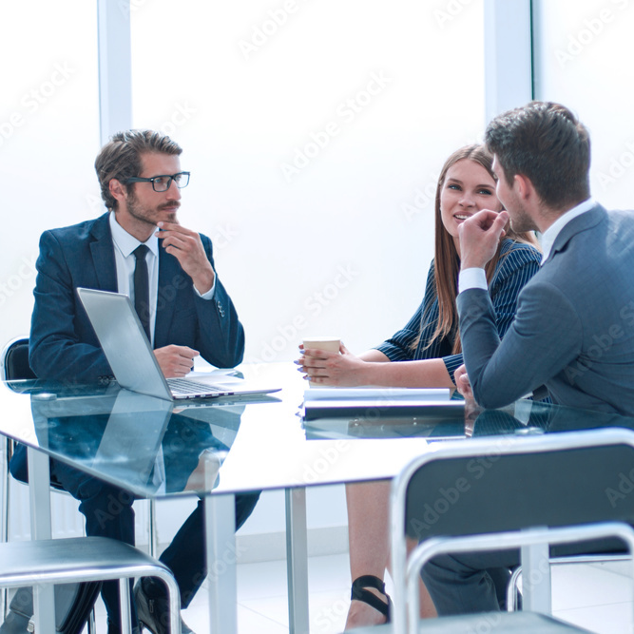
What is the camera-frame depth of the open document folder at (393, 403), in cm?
554.2
